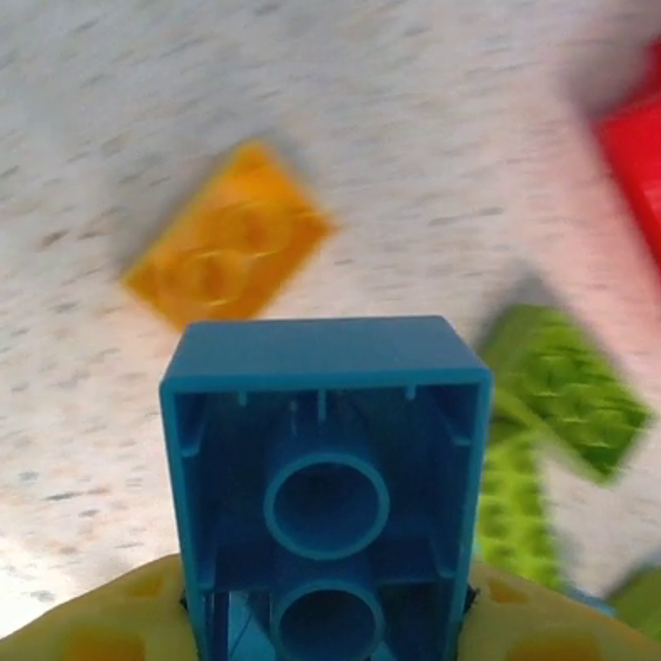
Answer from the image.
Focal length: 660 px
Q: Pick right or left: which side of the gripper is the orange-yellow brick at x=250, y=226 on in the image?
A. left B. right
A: A.
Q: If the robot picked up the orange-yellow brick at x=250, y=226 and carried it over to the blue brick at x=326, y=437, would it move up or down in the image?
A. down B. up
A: A.
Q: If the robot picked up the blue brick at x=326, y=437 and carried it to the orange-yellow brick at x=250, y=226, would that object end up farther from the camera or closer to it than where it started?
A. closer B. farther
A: B.
